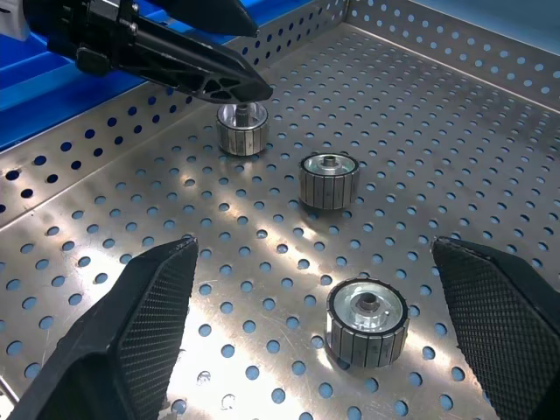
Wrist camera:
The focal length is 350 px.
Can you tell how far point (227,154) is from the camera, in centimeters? 25.4 cm
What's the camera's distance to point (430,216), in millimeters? 233 mm
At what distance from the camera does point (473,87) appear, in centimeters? 34.0 cm
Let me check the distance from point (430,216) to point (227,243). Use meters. 0.138 m
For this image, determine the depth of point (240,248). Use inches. 8.1 in
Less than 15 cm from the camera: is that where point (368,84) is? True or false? False
